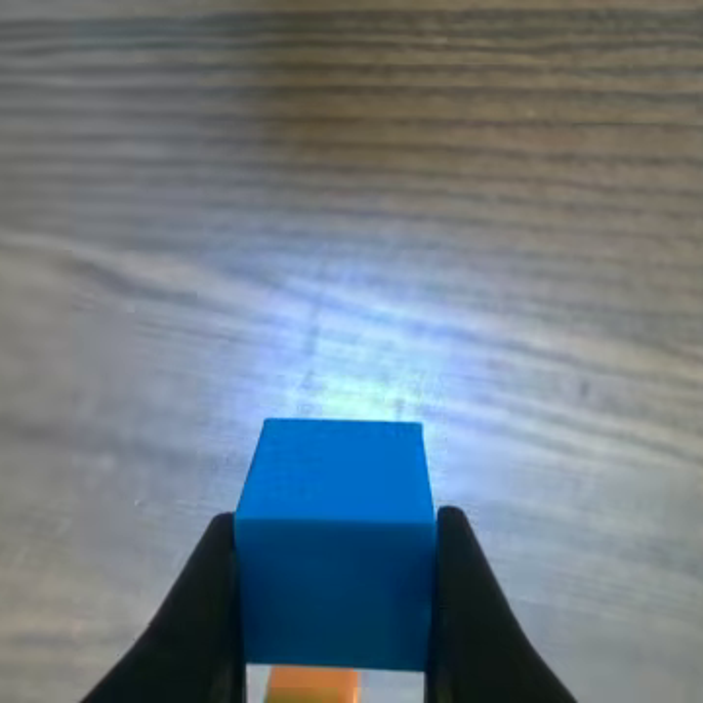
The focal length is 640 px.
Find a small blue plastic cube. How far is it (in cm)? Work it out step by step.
Position in the image: (336, 510)
Edges: (331, 664), (338, 422)
Span in the image = sqrt((338 - 331)**2 + (664 - 422)**2) = 242 px
Actual span ~ 3.5 cm
Distance from the camera = focal length * actual span / span in the image = 640 * 3.5 / 242 = 9.3 cm
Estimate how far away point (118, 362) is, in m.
0.24
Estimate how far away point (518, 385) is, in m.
0.23
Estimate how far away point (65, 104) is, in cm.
22.0
